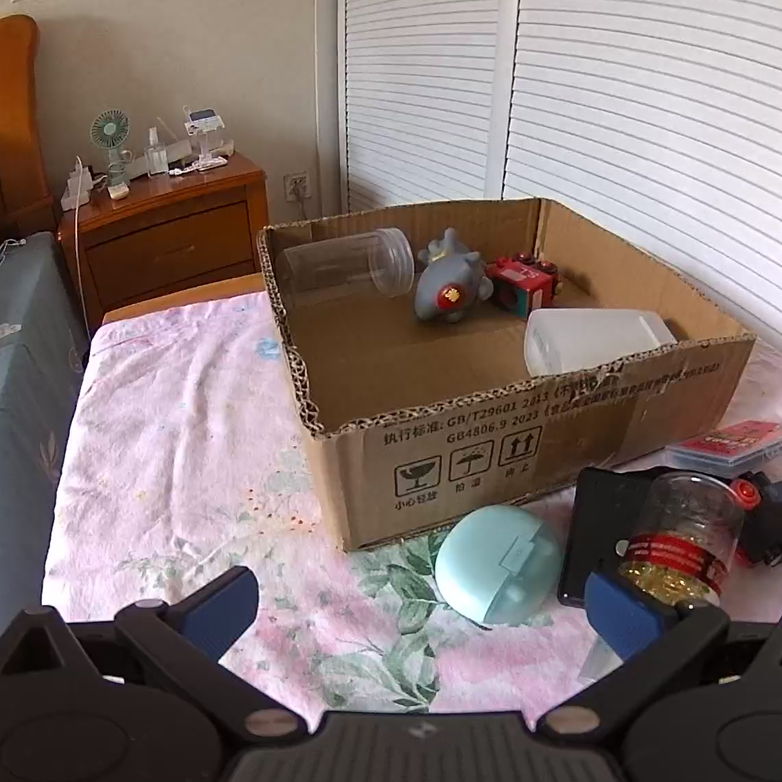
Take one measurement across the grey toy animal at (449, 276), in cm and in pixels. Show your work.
Physical size ≈ 5.5 cm
Opposite edges: (414, 302), (480, 254)
Size in the image = √((480 - 414)² + (302 - 254)²) = 82 px
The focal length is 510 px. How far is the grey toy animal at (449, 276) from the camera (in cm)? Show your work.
Depth = focal length · physical size / size in the image = 510 · 5.5 / 82 = 34.2 cm
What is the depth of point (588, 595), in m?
0.133
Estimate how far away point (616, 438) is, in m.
0.247
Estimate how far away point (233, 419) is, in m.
0.300
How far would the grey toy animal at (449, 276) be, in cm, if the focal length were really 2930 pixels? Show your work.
Depth = focal length · physical size / size in the image = 2930 · 5.5 / 82 = 196.5 cm
